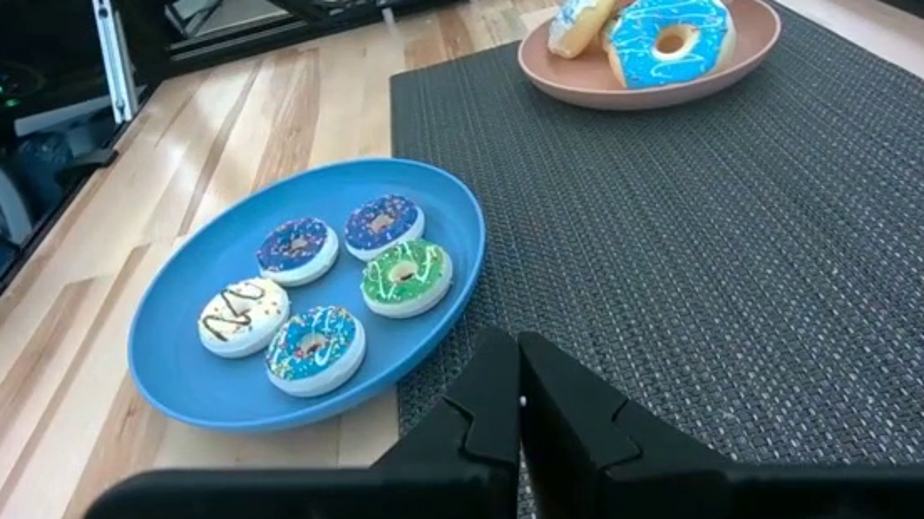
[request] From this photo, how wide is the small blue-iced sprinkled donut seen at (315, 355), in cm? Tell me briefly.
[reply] My estimate is 4.7 centimetres.
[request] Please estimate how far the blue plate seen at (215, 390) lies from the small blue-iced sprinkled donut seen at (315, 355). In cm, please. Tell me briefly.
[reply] That's roughly 5.6 centimetres.
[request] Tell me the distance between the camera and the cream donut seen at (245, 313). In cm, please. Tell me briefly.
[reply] I'd estimate 29.0 centimetres.
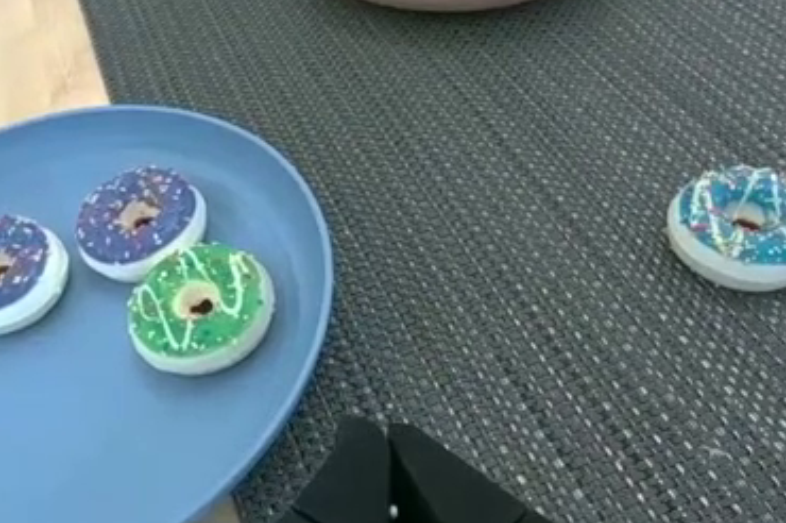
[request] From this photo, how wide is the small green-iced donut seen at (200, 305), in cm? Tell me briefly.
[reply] My estimate is 4.8 centimetres.
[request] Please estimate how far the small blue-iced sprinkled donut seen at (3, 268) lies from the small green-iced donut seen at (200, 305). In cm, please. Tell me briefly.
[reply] That's roughly 7.9 centimetres.
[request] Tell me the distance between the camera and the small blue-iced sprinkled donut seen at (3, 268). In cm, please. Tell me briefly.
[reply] I'd estimate 24.8 centimetres.
